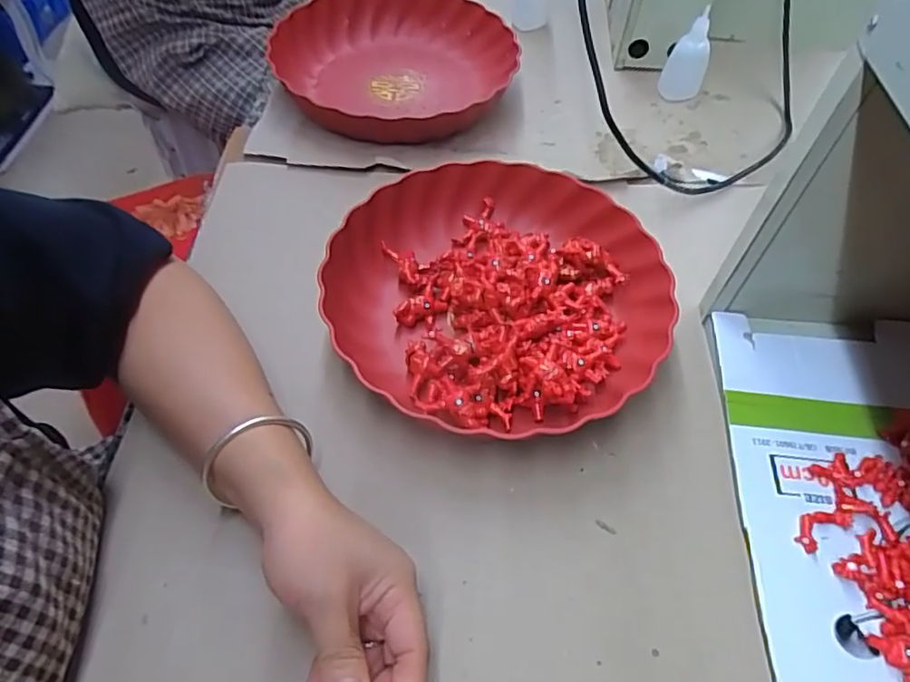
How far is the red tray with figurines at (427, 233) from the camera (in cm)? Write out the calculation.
Opposite edges: (318, 299), (677, 299)
Real size ≈ 26.5 cm
Size in pixels = 677 - 318 = 359 px
Focal length ≈ 600 px
Depth = focal length · real size / size in pixels = 600 · 26.5 / 359 = 44.3 cm
